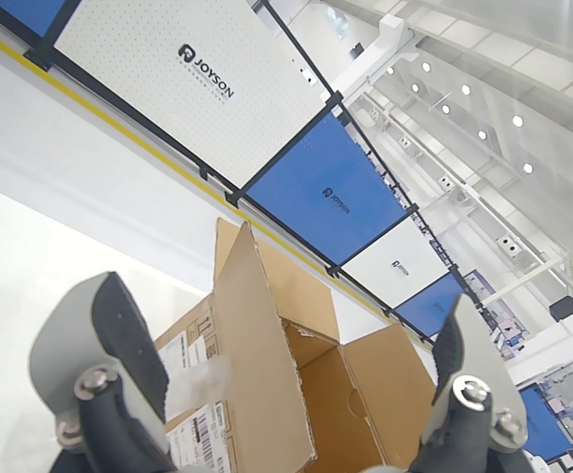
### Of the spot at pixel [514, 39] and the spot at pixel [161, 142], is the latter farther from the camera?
nope

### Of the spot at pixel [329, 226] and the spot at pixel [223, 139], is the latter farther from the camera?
nope

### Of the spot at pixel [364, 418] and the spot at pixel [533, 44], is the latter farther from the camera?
yep

